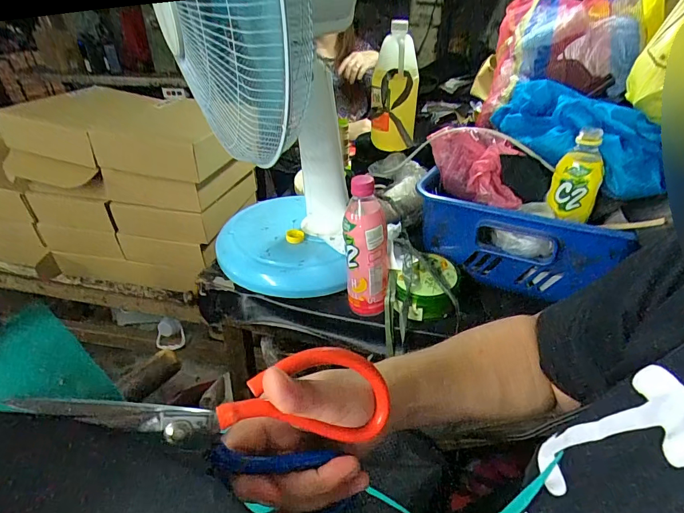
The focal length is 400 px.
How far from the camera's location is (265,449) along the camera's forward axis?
0.232m

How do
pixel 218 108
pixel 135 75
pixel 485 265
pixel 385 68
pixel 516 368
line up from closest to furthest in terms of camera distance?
1. pixel 516 368
2. pixel 218 108
3. pixel 485 265
4. pixel 385 68
5. pixel 135 75

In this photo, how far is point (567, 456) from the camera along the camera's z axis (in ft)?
0.706

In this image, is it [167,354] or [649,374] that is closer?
[649,374]

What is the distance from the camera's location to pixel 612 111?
0.579 meters

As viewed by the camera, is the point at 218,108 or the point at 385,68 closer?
the point at 218,108

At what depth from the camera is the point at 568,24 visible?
0.732 meters

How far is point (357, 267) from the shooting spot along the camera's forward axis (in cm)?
56.1

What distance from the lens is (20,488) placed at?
0.534ft

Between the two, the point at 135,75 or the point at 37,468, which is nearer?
the point at 37,468

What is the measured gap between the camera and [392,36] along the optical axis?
0.715 m

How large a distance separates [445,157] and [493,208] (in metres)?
0.152

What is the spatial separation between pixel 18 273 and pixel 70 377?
1.185 metres

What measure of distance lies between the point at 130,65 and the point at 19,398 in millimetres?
2490

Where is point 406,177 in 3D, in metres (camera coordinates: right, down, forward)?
(0.117, -0.143, 0.729)

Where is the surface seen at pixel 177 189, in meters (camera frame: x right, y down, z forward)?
(-0.311, -0.127, 0.768)

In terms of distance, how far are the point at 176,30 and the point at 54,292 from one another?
92.8 cm

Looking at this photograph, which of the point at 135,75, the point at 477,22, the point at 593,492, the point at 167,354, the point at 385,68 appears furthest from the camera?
the point at 135,75

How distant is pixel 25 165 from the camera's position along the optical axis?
84.9 centimetres

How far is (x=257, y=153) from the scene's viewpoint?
1.766 ft

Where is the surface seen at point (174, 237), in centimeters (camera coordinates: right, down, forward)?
(-34.8, -3.9, 84.3)

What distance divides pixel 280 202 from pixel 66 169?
0.450 meters

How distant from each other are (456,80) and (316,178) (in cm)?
115.6
